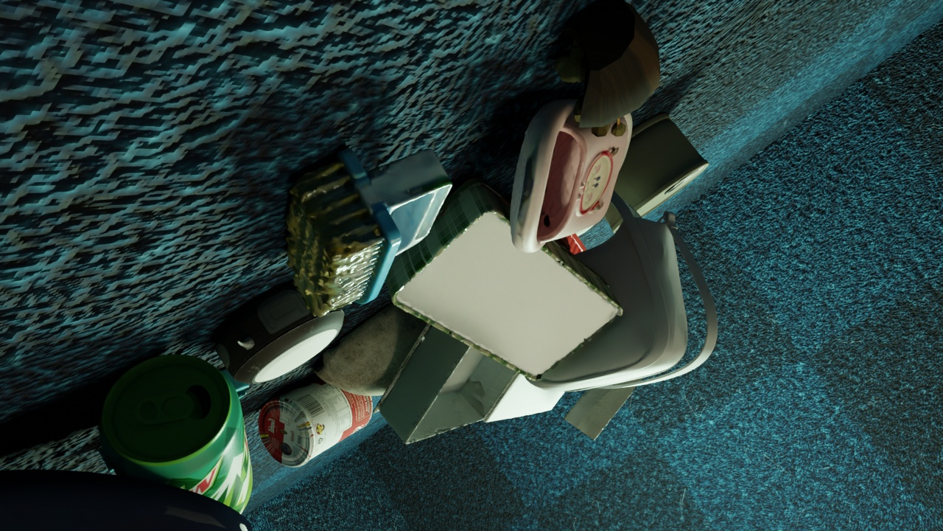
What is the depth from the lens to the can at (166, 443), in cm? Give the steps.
Opposite edges: (125, 373), (241, 512)
Physical size across the view ≈ 12.5 cm
Apparent size = √((241 − 125)² + (512 − 373)²) = 181 px
Focal length ≈ 680 px
Depth = focal length × physical size ÷ apparent size = 680 × 12.5 ÷ 181 = 47.0 cm
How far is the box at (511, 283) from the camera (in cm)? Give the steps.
Opposite edges: (444, 204), (599, 330)
Physical size across the view ≈ 17.0 cm
Apparent size = √((599 − 444)² + (330 − 204)²) = 200 px
Depth = focal length × physical size ÷ apparent size = 680 × 17.0 ÷ 200 = 57.8 cm
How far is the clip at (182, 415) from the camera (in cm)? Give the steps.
Opposite edges: (107, 398), (238, 398)
Physical size across the view ≈ 10.7 cm
Apparent size = 238 − 107 = 131 px
Depth = focal length × physical size ÷ apparent size = 680 × 10.7 ÷ 131 = 55.5 cm
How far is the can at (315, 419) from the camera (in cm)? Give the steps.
Opposite edges: (273, 457), (371, 396)
Physical size across the view ≈ 14.4 cm
Apparent size = √((371 − 273)² + (457 − 396)²) = 115 px
Depth = focal length × physical size ÷ apparent size = 680 × 14.4 ÷ 115 = 85.1 cm
